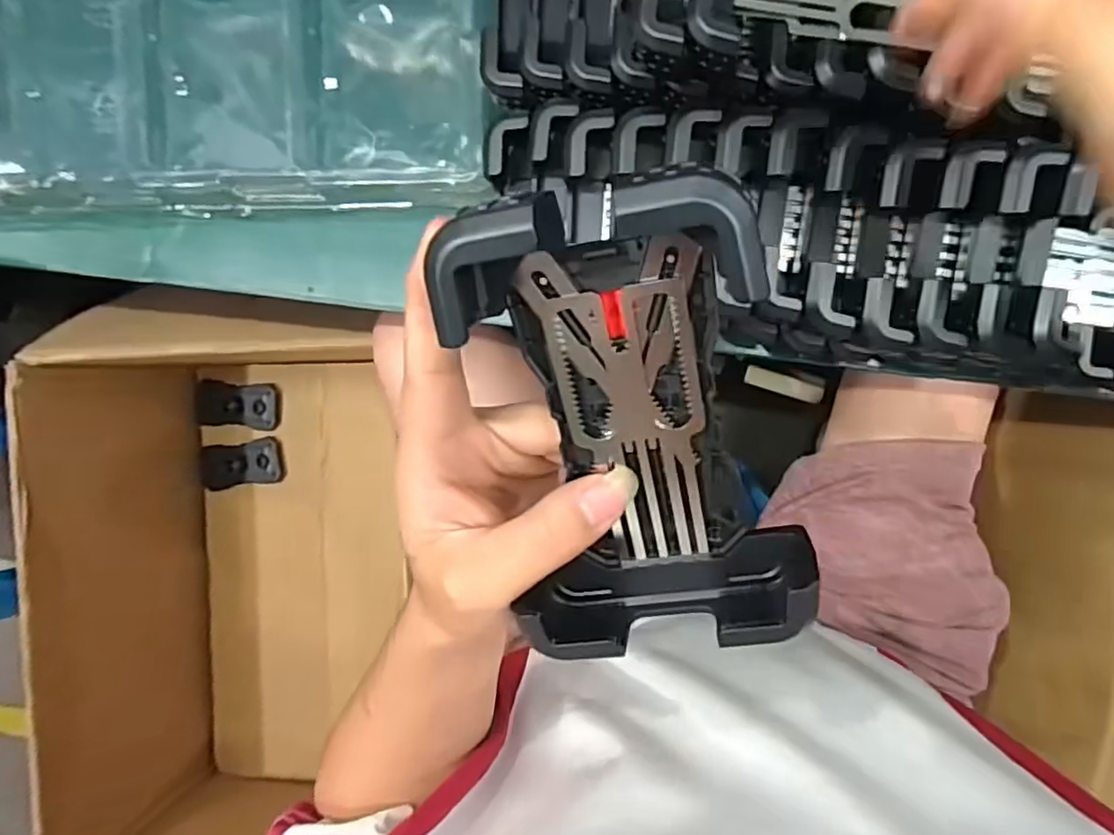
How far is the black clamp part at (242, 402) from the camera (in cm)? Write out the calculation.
Opposite edges: (195, 402), (280, 409)
Physical span ≈ 11.2 cm
Apparent span = √((280 − 195)² + (409 − 402)²) = 85 px
Focal length ≈ 640 px
Depth = focal length × physical span / apparent span = 640 × 11.2 / 85 = 84.3 cm
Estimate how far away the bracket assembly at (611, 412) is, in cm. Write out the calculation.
Opposite edges: (644, 173), (727, 648)
Physical span ≈ 14.2 cm
Apparent span = √((727 − 644)² + (648 − 173)²) = 482 px
Depth = focal length × physical span / apparent span = 640 × 14.2 / 482 = 18.9 cm
